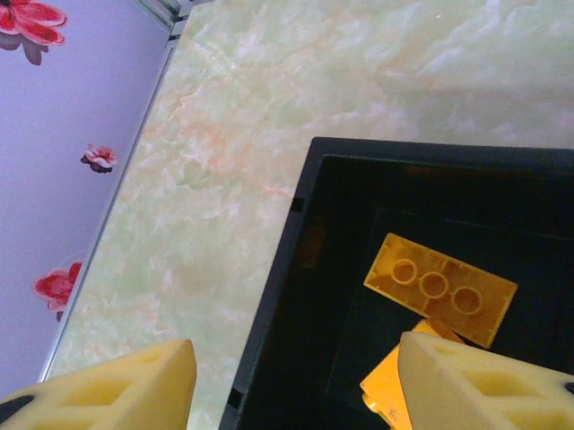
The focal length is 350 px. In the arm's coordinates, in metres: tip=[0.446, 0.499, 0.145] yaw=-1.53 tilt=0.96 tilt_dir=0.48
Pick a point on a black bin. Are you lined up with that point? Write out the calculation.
Black bin: pixel (493, 208)
Going straight down, the gripper lands at: (380, 354)
Offset right in the image ≈ 0.053 m
Offset up in the image ≈ 0.059 m
Image right, in the arm's axes = (cos(yaw), sin(yaw)) = (cos(-1.53), sin(-1.53)) = (0.041, -0.999)
Image up, in the arm's axes = (-sin(yaw), cos(yaw)) = (0.999, 0.041)
Move = offset right * image right + offset up * image up = 0.053 * (0.041, -0.999) + 0.059 * (0.999, 0.041) = (0.061, -0.051) m
Goal = tip + move = (0.446, 0.499) + (0.061, -0.051) = (0.507, 0.448) m
Length of the move = sqrt(0.061^2 + (-0.051)^2) = 0.080 m
Lined up (within 0.02 m)? 0.080 >= 0.02, so no
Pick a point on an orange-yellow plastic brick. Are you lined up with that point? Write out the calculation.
Orange-yellow plastic brick: pixel (431, 282)
Going straight down, the gripper lands at: (380, 354)
Offset right in the image ≈ 0.019 m
Offset up in the image ≈ 0.032 m
Image right, in the arm's axes = (cos(yaw), sin(yaw)) = (cos(-1.53), sin(-1.53)) = (0.041, -0.999)
Image up, in the arm's axes = (-sin(yaw), cos(yaw)) = (0.999, 0.041)
Move = offset right * image right + offset up * image up = 0.019 * (0.041, -0.999) + 0.032 * (0.999, 0.041) = (0.033, -0.018) m
Goal = tip + move = (0.446, 0.499) + (0.033, -0.018) = (0.479, 0.481) m
Length of the move = sqrt(0.033^2 + (-0.018)^2) = 0.038 m
Lined up (within 0.02 m)? 0.038 >= 0.02, so no
